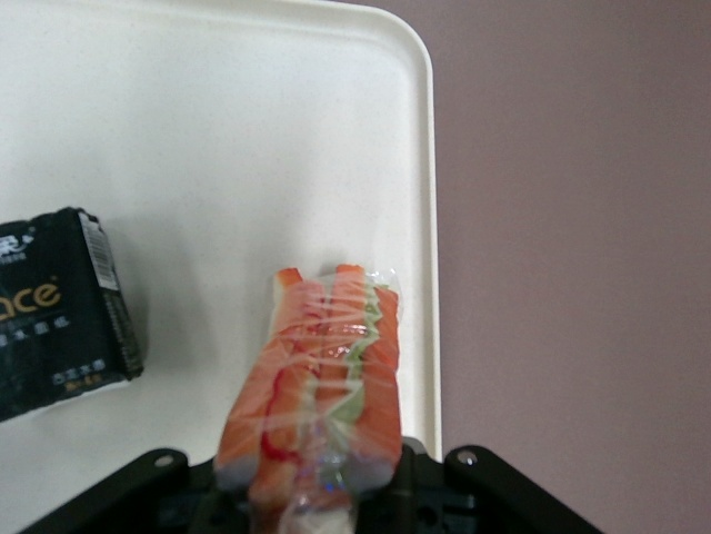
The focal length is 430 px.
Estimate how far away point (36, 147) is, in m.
0.194
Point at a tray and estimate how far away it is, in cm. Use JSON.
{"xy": [222, 134], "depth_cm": 21.2}
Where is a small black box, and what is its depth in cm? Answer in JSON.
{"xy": [62, 317], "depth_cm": 16.2}
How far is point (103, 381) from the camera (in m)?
0.165
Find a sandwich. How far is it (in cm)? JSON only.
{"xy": [322, 379], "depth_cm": 11.4}
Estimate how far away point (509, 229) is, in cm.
23.7
